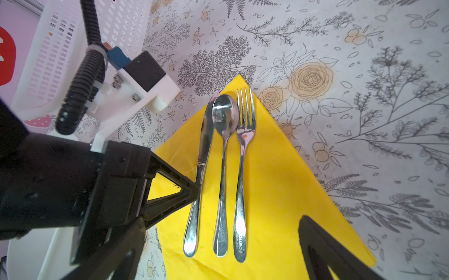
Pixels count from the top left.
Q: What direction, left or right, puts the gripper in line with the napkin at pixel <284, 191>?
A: Right
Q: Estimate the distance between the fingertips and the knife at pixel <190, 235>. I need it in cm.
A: Approximately 11.1 centimetres
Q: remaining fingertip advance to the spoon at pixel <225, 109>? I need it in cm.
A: Approximately 11.1 centimetres
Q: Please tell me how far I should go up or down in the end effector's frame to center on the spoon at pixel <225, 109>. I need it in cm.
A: Up: 3.3 centimetres
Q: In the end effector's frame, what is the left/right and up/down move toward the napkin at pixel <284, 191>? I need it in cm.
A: Right: 6.0 centimetres, down: 2.3 centimetres
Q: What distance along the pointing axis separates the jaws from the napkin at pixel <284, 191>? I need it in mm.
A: Approximately 48 millimetres
